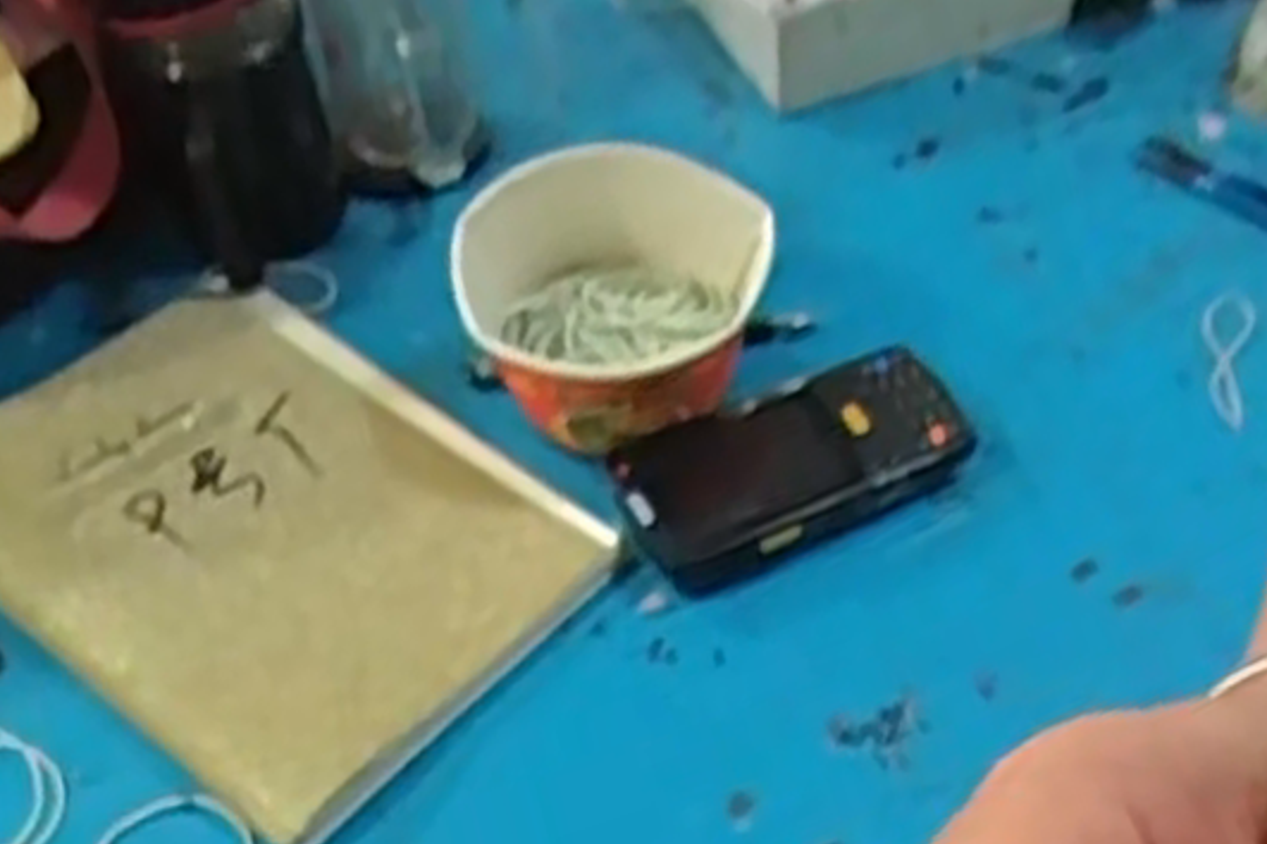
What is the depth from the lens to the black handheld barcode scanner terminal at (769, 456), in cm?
71.9
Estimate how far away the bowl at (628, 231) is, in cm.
72.3
